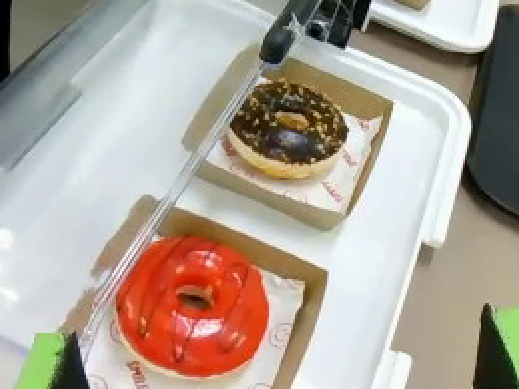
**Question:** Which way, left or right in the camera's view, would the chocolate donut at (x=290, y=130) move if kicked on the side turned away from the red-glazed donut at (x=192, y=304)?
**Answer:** left

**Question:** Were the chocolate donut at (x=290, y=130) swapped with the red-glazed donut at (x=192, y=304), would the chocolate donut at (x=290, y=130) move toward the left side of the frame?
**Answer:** yes

